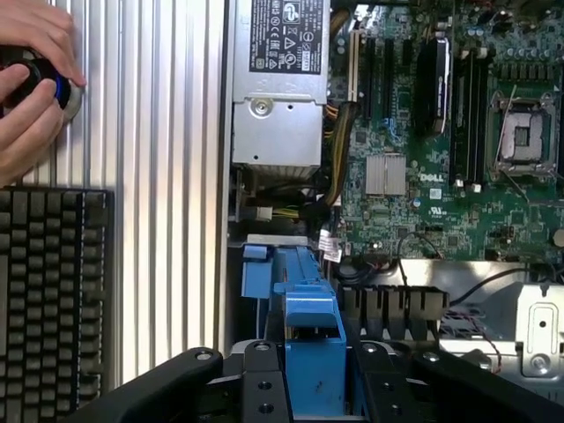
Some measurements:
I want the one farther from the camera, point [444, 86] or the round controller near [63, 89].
The round controller near [63, 89].
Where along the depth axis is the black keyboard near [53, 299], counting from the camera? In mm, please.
383 millimeters.
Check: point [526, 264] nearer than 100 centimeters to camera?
Yes.
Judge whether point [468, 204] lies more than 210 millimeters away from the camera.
Yes.
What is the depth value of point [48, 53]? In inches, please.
14.2 inches.
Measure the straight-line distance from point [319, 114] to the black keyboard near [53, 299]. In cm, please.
35.5 centimeters.
